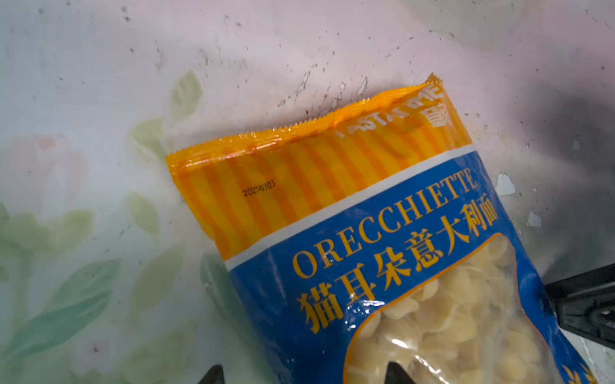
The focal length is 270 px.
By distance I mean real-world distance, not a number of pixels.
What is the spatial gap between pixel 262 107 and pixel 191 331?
0.13 m

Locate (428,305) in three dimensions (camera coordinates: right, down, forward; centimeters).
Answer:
(5.6, 4.9, 11.9)

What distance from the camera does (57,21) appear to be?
16.2cm

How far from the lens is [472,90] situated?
233mm

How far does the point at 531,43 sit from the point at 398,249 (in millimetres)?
267

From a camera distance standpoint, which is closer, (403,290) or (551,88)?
(403,290)

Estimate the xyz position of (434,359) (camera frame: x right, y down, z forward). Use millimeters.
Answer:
(58, 71, 115)

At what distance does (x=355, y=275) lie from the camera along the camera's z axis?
4.63 inches

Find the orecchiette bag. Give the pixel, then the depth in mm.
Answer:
(365, 250), 122 mm

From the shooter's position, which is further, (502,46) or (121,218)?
(502,46)

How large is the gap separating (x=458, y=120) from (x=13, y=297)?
258mm

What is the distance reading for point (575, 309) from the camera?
0.485 ft

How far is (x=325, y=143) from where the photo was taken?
143mm

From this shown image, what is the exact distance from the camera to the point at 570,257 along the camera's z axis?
0.701 ft

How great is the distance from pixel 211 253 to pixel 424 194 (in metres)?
0.12

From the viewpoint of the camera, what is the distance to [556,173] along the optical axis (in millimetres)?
233

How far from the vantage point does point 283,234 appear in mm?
122

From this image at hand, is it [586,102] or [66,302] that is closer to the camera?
[66,302]
